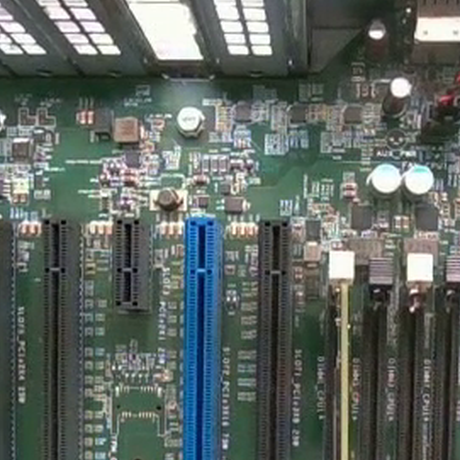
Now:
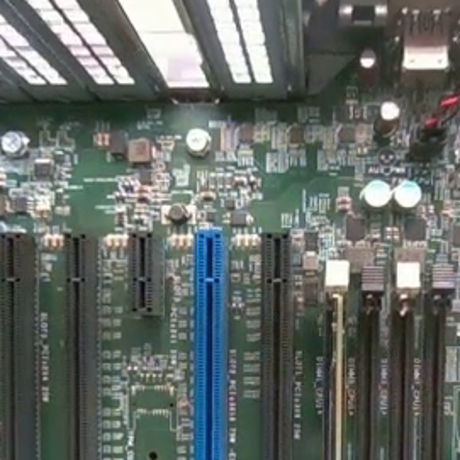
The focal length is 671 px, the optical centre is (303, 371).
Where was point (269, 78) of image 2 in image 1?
[268, 50]
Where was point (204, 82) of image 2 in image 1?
[198, 54]
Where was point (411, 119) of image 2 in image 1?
[423, 98]
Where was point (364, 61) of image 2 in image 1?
[372, 33]
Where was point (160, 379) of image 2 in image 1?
[147, 379]
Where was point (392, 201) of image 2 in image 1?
[402, 187]
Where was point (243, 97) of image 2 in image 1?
[240, 73]
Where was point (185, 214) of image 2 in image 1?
[176, 200]
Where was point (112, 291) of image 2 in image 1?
[95, 282]
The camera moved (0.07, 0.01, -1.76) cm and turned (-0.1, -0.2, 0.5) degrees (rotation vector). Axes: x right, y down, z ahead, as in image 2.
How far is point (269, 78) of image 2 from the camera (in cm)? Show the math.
Match in image 1: (268, 50)
Lens distortion: small
Without the rotation = (268, 50) rotated by (0.1, 0.2, -0.5) degrees = (268, 49)
Shift in y = 49 − 78 = -29 px
Pixels from centre = 49 − 371 = -322 px
Depth = (focal length × move down − pixels from centre × move ahead) ÷ shift = (671 × 0.01 − (-322) × (-1.76)) ÷ (-29) = (6.71 − 566.72) ÷ (-29) = -560.01 ÷ (-29) = 19.3 cm
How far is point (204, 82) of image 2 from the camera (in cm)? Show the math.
Match in image 1: (198, 54)
Lens distortion: small
Without the rotation = (198, 54) rotated by (0.1, 0.2, -0.5) degrees = (198, 54)
Shift in y = 54 − 82 = -28 px
Pixels from centre = 54 − 371 = -317 px
Depth = (focal length × move down − pixels from centre × move ahead) ÷ shift = (671 × 0.01 − (-317) × (-1.76)) ÷ (-28) = (6.71 − 557.92) ÷ (-28) = -551.21 ÷ (-28) = 19.7 cm
